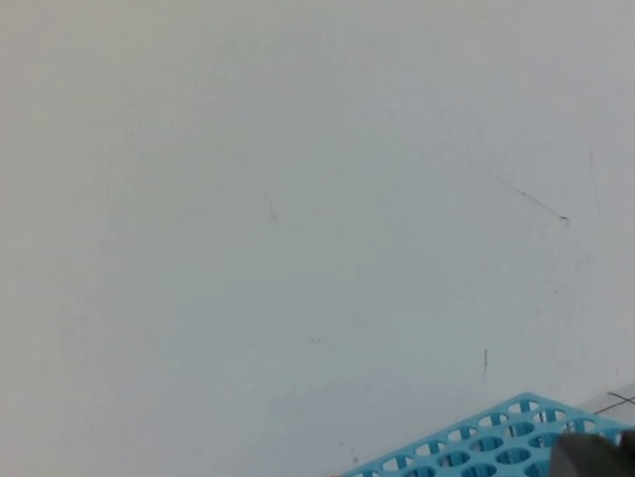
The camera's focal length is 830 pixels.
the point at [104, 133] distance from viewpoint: 59.6 cm
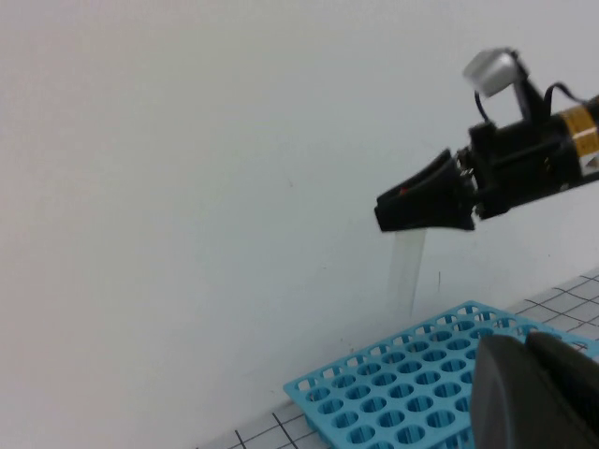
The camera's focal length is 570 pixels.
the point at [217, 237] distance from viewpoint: 63.7 cm
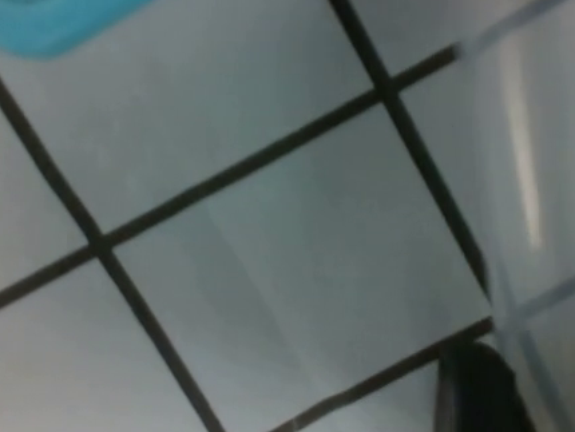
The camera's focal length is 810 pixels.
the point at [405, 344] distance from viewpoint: 14.3 cm
